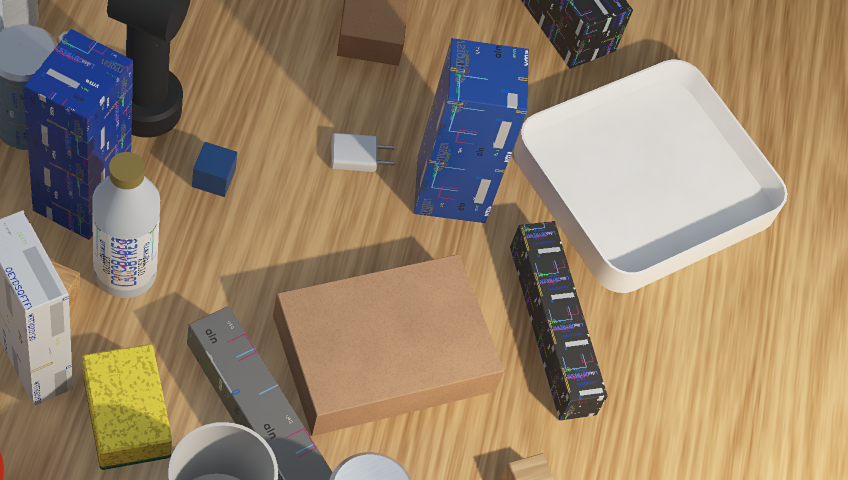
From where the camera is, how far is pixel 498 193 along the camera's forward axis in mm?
1691

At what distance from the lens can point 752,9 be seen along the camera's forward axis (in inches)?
73.77

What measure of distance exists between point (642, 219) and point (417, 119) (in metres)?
0.253

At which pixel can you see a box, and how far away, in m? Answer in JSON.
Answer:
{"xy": [373, 30], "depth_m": 1.724}

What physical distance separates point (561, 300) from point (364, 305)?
0.190 m

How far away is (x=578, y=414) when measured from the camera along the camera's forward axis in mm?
1567

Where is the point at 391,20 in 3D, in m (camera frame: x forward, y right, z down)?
(1.734, -0.034, -0.229)

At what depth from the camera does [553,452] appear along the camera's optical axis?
1553mm

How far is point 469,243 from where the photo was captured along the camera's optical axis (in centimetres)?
165.5

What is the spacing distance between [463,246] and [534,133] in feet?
0.530

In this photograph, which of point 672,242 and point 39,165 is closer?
point 39,165

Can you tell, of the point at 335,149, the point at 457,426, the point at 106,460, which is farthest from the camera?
the point at 335,149

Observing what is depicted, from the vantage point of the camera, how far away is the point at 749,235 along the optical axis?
5.611ft

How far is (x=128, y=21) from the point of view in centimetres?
151.6

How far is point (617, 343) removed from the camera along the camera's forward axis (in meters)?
1.624

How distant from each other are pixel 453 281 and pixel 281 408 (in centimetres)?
21.1

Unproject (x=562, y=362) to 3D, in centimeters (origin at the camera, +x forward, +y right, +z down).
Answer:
(155.2, 12.9, 11.4)

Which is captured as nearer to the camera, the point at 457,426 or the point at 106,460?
the point at 106,460
